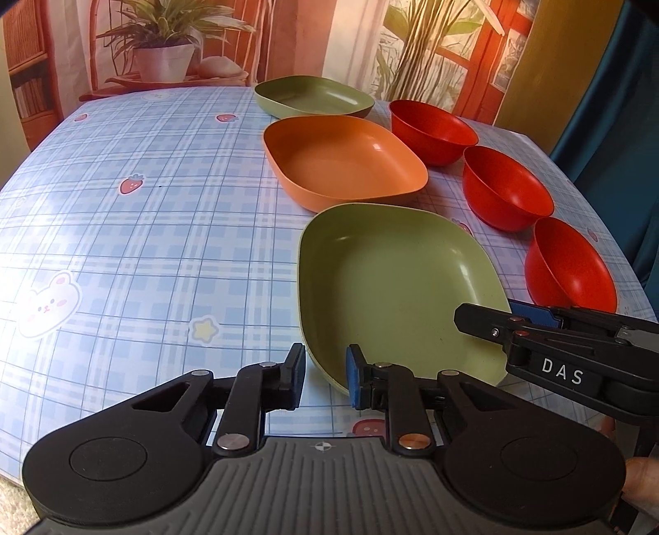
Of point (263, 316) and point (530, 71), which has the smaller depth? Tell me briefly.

I'd say point (263, 316).

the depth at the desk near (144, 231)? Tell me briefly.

I'd estimate 9 inches.

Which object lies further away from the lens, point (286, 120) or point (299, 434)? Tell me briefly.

It would be point (286, 120).

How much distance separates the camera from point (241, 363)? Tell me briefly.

I'd say 7 inches.

